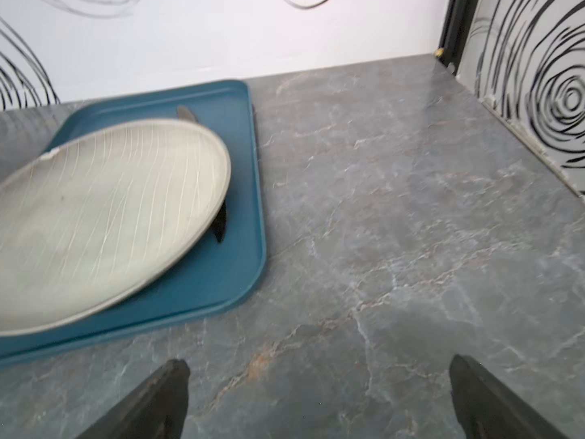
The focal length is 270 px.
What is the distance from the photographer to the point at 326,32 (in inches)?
15.73

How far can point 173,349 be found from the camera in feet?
0.568

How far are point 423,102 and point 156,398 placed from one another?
0.344m

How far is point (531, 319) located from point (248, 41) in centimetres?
44.7

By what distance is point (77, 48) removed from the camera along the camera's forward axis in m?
0.415

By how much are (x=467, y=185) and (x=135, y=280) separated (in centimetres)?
26.1

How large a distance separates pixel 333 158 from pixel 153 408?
0.743ft

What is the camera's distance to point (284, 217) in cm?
22.5

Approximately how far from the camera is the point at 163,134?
0.287m

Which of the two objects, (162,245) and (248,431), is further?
(162,245)

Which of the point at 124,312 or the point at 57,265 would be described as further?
the point at 57,265

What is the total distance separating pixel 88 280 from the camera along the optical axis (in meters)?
0.198

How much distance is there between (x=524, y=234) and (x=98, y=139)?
0.388m

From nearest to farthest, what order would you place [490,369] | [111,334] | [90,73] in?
1. [490,369]
2. [111,334]
3. [90,73]

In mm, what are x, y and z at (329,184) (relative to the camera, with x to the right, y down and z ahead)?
(34, -29, 243)

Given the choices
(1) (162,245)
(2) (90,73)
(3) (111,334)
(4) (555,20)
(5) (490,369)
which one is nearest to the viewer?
(5) (490,369)

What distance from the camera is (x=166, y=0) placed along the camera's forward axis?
37.8cm

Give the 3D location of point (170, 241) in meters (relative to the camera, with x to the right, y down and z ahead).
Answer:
(-0.088, 0.015, 0.208)

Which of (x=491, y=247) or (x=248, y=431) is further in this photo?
(x=491, y=247)

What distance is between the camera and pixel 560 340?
140mm

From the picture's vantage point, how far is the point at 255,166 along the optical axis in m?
0.249

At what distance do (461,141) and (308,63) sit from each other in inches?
10.68

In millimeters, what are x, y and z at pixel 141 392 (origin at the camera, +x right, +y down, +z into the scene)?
(-41, 45, 80)
